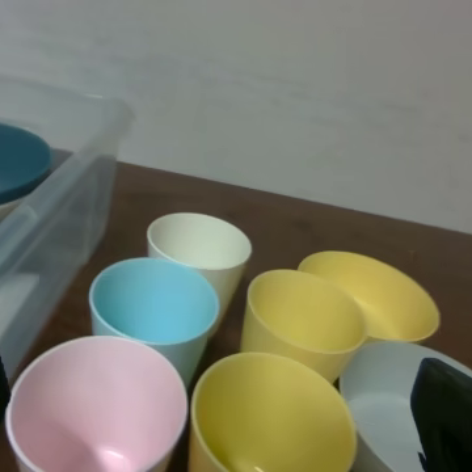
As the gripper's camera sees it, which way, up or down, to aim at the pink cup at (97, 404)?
down
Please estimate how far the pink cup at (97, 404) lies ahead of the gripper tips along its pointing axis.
10.2 cm
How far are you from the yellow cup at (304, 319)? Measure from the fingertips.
23.0 cm
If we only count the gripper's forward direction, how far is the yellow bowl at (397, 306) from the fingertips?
25.8 cm
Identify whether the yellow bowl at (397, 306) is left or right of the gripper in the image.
right
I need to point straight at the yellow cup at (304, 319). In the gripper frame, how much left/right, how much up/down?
7.3 cm to the right and 11.4 cm down
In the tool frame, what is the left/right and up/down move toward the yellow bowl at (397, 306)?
17.8 cm to the right and 15.2 cm down
